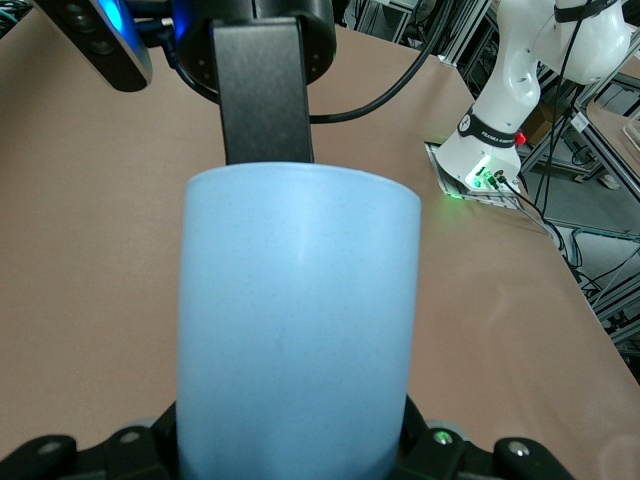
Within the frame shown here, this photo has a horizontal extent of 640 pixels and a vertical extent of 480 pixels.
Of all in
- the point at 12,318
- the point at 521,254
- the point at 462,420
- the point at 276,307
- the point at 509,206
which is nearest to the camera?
the point at 276,307

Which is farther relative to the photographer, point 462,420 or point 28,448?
point 462,420

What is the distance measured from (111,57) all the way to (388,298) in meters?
0.167

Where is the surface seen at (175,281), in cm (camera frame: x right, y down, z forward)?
(-20.8, 5.2, 54.4)

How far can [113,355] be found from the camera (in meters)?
0.459

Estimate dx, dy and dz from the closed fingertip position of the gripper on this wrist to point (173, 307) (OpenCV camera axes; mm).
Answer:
(-191, 23, 355)

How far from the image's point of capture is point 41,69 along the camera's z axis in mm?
740

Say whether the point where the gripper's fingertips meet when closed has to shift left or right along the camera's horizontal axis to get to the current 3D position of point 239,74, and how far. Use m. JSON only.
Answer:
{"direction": "left", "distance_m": 0.022}

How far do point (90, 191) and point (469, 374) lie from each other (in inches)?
25.51

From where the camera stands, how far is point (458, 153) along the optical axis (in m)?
0.890

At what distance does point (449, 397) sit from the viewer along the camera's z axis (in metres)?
0.552

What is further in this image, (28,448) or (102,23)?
(102,23)

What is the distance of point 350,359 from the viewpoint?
3.96 inches

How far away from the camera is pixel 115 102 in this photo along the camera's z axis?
2.439 ft

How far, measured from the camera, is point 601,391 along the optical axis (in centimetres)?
64.6

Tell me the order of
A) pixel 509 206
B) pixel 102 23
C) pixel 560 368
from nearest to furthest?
pixel 102 23
pixel 560 368
pixel 509 206

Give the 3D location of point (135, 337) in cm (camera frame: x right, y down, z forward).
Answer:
(-23.4, 11.6, 48.0)

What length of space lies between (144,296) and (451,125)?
3.082ft

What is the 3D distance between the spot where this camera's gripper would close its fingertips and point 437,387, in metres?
0.454

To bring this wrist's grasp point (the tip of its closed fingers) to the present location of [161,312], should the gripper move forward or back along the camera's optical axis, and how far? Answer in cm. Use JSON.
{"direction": "forward", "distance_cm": 34.6}

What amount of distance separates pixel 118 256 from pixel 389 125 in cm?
72.6

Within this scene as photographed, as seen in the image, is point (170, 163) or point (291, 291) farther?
point (170, 163)

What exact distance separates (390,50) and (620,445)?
4.098 feet

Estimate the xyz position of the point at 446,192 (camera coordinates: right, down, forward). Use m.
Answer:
(0.281, -0.118, 0.882)

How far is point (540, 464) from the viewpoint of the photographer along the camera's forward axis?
0.315 ft

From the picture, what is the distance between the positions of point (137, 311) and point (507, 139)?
2.613 feet

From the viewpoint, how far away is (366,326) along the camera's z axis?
10.3 cm
